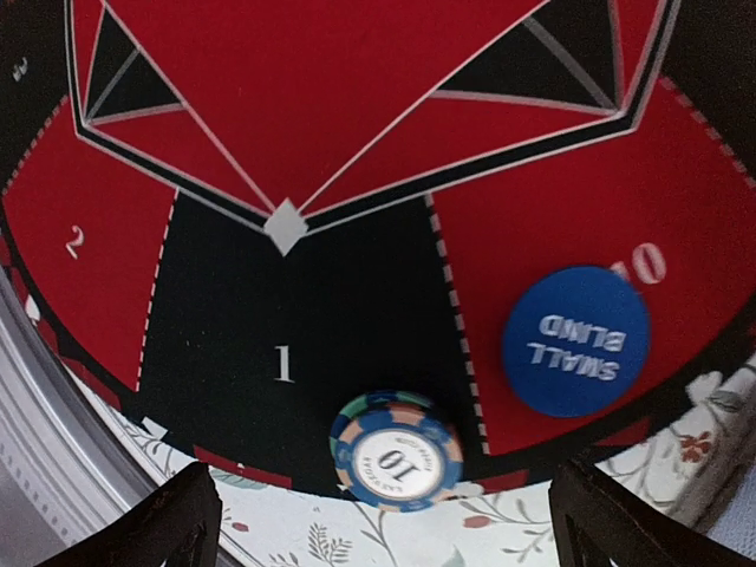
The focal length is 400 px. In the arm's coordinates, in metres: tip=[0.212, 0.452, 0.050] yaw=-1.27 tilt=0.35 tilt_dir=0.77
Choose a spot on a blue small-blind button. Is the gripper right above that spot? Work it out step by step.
Blue small-blind button: pixel (575, 340)
Going straight down, the gripper lands at: (395, 447)
Error right in the picture ≈ 0.054 m
Error up in the picture ≈ 0.030 m
Picture right, in the arm's axes = (cos(yaw), sin(yaw)) = (cos(-1.27), sin(-1.27)) = (0.296, -0.955)
Picture up, in the arm's axes = (-sin(yaw), cos(yaw)) = (0.955, 0.296)
Move = error right × picture right + error up × picture up = 0.054 × (0.296, -0.955) + 0.030 × (0.955, 0.296) = (0.045, -0.043) m
Goal = tip + move = (0.212, 0.452) + (0.045, -0.043) = (0.257, 0.409) m
Distance to move = √(0.045² + (-0.043)²) = 0.062 m
Lined up (within 0.02 m)? 0.062 ≥ 0.02, so no
